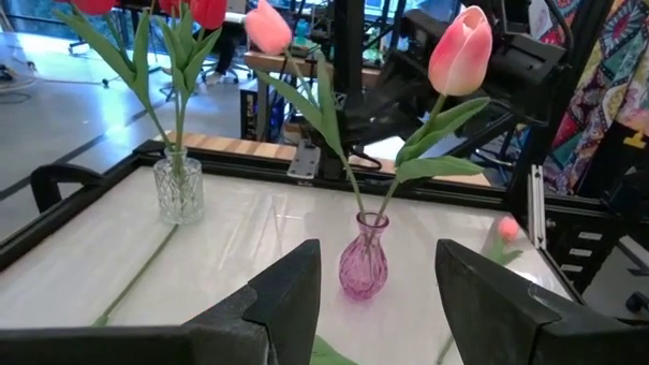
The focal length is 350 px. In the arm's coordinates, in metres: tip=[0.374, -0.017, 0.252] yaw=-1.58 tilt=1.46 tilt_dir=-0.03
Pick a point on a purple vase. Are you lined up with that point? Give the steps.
Purple vase: at (363, 268)
Spot straight below the gripper: below the image
Error right in the image ~ 0.036 m
Error up in the image ~ 0.231 m
Image right, in the arm's axes = (cos(yaw), sin(yaw)) = (cos(-1.58), sin(-1.58)) = (-0.009, -1.000)
Image up, in the arm's axes = (-sin(yaw), cos(yaw)) = (1.000, -0.009)
Move = error right * image right + error up * image up = 0.036 * (-0.009, -1.000) + 0.231 * (1.000, -0.009) = (0.231, -0.038) m
New position = tip + move = (0.374, -0.017) + (0.231, -0.038) = (0.605, -0.055) m
Distance to move = sqrt(0.231**2 + (-0.038)**2) = 0.234 m
Lined up (within 0.02 m)? 0.234 >= 0.02, so no
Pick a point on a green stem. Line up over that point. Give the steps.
Green stem: at (103, 317)
Spot straight below the gripper: below the image
Error right in the image ~ -0.231 m
Error up in the image ~ 0.176 m
Image right, in the arm's axes = (cos(yaw), sin(yaw)) = (cos(-1.58), sin(-1.58)) = (-0.009, -1.000)
Image up, in the arm's axes = (-sin(yaw), cos(yaw)) = (1.000, -0.009)
Move = error right * image right + error up * image up = -0.231 * (-0.009, -1.000) + 0.176 * (1.000, -0.009) = (0.178, 0.229) m
New position = tip + move = (0.374, -0.017) + (0.178, 0.229) = (0.552, 0.212) m
Distance to move = sqrt(0.178**2 + 0.229**2) = 0.290 m
Lined up before moving (within 0.02 m)? 0.290 >= 0.02, so no
